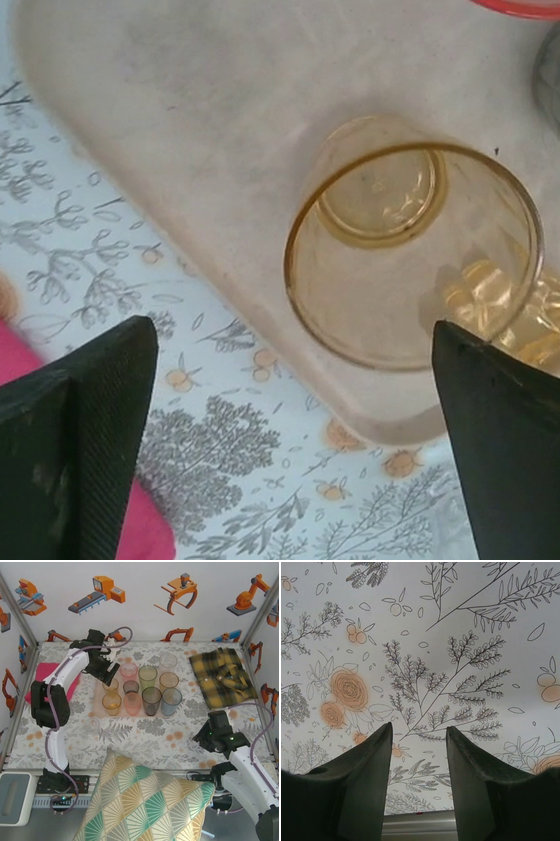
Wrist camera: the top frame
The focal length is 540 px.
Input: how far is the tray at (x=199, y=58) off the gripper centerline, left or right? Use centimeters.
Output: 3.6 centimeters to the left
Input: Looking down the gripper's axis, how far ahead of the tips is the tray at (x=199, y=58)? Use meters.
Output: 0.105 meters
